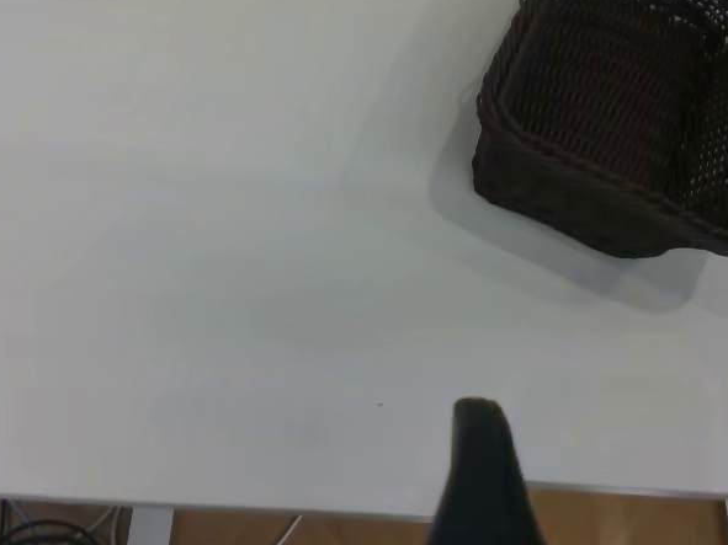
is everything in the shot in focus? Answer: no, the gripper part at the bottom is blurry
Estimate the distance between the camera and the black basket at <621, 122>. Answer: approx. 559 mm
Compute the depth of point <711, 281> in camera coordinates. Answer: approx. 552 mm
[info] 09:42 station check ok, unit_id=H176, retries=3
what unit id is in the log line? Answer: H176
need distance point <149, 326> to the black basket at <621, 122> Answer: approx. 365 mm
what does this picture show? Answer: a dark woven basket sits near the corner of a mostly empty white table, with a dark gripper part poking in from the bottom.
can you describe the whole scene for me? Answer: it's a view looking down at a white tabletop that's mostly bare, with a dark woven basket at the upper right. a blurry dark gripper part comes in at the bottom edge. past the table's edge there's a strip of brown floor and some dark cables at the lower left.
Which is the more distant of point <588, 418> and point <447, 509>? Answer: point <588, 418>
